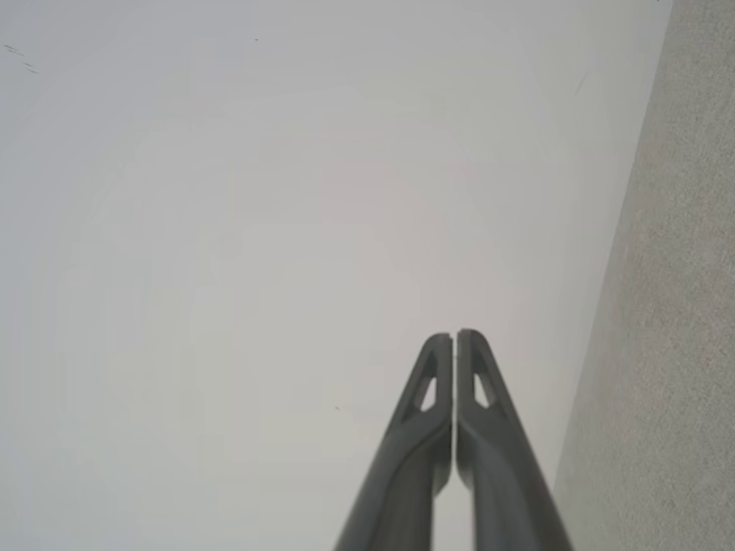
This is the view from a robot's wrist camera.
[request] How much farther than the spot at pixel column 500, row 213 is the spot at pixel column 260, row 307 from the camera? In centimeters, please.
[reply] approx. 8.0 centimetres
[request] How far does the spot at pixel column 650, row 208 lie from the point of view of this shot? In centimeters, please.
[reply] approx. 30.7 centimetres
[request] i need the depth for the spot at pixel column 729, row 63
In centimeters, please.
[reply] approx. 21.5 centimetres
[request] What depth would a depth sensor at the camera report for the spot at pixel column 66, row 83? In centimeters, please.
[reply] approx. 50.5 centimetres
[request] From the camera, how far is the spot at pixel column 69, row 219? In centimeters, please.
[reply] approx. 56.6 centimetres
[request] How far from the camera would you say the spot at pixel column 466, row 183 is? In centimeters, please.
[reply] approx. 51.0 centimetres
